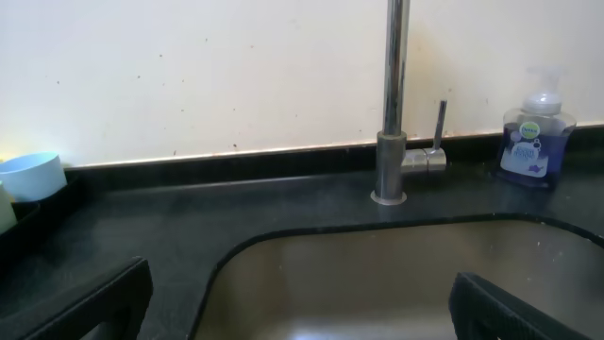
Query: how far forward along the gripper's axis is the faucet at (392, 104) relative to the finger tips
A. 16.9 centimeters
B. 29.9 centimeters
Result: B
Query: I'm aiming for the faucet at (392, 104): left or right from here?
A. right
B. left
Result: A
